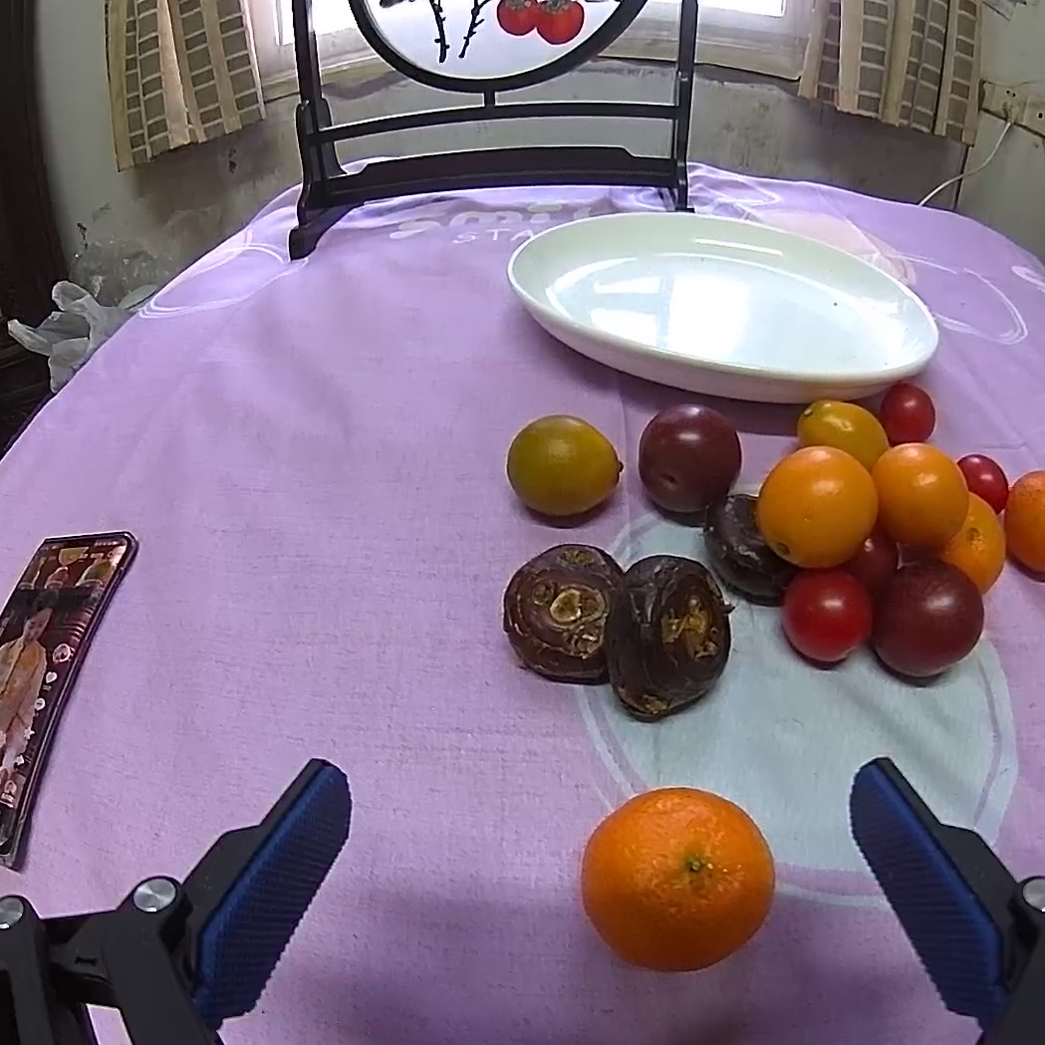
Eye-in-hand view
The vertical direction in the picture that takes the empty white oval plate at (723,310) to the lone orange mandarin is down.
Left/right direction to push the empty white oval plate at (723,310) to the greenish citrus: left.
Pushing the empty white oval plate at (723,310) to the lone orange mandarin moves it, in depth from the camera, closer
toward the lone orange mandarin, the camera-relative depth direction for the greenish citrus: closer
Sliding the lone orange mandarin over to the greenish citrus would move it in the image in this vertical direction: up.
